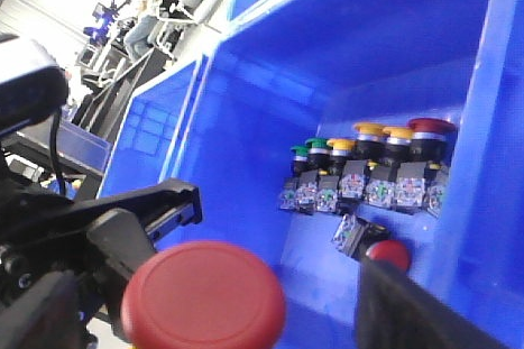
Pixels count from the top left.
the blue box at (x=431, y=14) lateral offset from jaws ... 16.3cm right
the red button at (x=204, y=305) distance from fingertips ... 0.8cm
approach-axis distance from the gripper tips to the blue box at (x=431, y=14) ... 31.4cm
